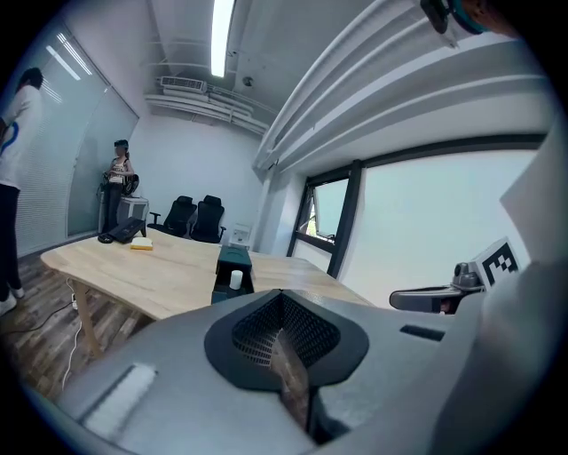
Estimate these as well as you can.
camera depth of the point at (x=211, y=138) ... 234 cm
camera depth of the point at (x=190, y=198) ... 221 cm
the point at (x=253, y=219) depth from viewpoint ... 293 cm
estimated depth of the point at (x=343, y=224) ... 118 cm
